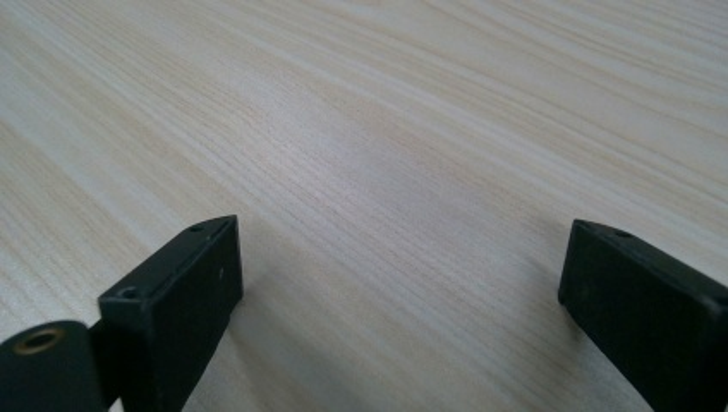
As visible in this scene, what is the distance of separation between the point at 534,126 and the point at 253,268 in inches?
4.05

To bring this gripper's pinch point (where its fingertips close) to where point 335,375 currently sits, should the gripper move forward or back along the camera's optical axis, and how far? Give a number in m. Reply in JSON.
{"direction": "back", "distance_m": 0.021}

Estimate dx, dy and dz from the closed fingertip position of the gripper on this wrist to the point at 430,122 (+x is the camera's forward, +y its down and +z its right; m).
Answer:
(0.015, -0.037, 0.014)

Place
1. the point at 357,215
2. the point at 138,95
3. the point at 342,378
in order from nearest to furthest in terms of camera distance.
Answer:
the point at 342,378 < the point at 357,215 < the point at 138,95

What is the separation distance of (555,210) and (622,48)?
0.275ft

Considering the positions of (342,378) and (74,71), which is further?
(74,71)

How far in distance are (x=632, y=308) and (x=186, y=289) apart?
8.0 cm

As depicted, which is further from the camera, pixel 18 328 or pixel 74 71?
pixel 74 71

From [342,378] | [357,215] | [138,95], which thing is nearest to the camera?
[342,378]

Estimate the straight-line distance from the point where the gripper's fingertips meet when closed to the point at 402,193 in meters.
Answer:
0.013

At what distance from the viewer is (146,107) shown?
13.1 centimetres

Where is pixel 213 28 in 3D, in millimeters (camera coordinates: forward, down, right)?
(151, -73, -60)

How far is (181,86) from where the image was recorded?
13.6cm

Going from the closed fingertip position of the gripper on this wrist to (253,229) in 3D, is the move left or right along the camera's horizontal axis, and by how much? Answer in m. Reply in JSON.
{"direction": "left", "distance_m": 0.041}

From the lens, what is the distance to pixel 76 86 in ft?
0.447

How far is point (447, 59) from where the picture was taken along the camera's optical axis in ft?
0.466

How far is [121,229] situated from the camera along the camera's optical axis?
110 mm

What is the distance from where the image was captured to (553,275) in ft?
0.336

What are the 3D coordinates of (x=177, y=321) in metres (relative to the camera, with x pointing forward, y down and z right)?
(0.062, 0.019, -0.031)

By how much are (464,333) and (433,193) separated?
42 millimetres

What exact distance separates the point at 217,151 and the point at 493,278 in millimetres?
94

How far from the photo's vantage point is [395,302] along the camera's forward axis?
0.099m

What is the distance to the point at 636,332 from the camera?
0.068 m

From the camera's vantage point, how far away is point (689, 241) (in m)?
0.107

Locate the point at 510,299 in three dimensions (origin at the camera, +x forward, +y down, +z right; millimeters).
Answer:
(100, 25, 40)
